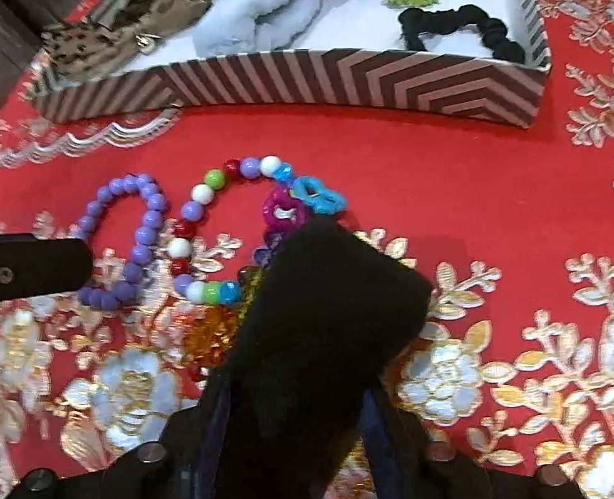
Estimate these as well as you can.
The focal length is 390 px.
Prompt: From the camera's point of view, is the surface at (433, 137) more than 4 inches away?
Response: yep

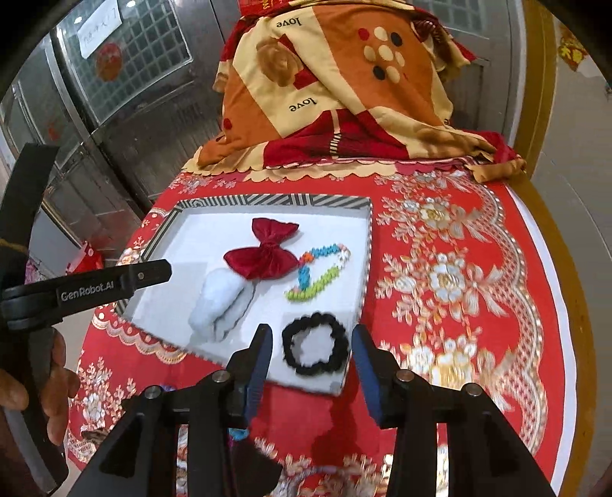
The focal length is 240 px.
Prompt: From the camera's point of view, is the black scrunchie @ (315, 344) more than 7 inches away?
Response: yep

